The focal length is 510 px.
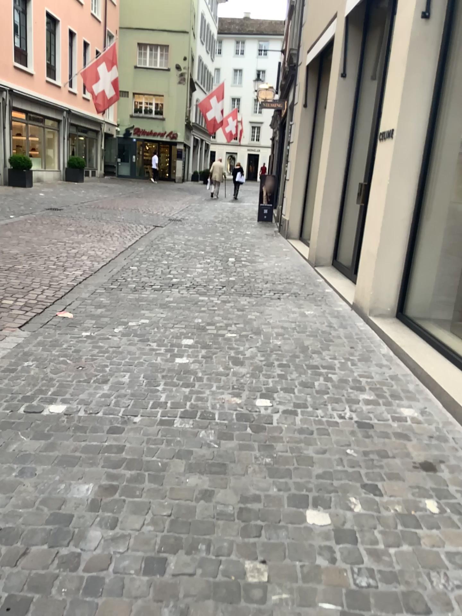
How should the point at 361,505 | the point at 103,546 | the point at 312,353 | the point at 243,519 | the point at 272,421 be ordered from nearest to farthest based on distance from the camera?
1. the point at 103,546
2. the point at 243,519
3. the point at 361,505
4. the point at 272,421
5. the point at 312,353

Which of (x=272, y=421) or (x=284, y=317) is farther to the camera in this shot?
(x=284, y=317)

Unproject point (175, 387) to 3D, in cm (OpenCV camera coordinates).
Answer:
(-34, 54, 316)

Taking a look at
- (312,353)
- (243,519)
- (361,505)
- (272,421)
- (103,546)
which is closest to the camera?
(103,546)

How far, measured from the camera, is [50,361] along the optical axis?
11.4 ft

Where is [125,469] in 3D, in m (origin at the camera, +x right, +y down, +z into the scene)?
(-0.48, 0.76, 2.31)

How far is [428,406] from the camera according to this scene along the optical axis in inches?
123

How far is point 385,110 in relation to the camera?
14.6 feet

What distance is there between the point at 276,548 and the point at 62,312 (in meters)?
3.11

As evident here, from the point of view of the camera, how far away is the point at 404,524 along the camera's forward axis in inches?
80.6

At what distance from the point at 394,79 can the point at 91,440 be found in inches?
148

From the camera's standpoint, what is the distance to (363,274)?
15.8 ft

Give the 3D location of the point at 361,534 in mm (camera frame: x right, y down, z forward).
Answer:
(507, 903, 1971)

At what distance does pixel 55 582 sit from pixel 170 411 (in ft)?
4.14

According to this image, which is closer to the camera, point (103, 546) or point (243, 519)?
point (103, 546)

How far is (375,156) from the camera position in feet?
15.3

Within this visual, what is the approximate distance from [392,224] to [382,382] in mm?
1710

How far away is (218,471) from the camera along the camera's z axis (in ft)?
7.61

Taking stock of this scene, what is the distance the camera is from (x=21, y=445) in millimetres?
2459

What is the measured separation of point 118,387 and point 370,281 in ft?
8.75

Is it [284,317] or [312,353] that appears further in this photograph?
[284,317]

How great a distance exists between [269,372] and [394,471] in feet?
3.97

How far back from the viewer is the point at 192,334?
13.4 feet
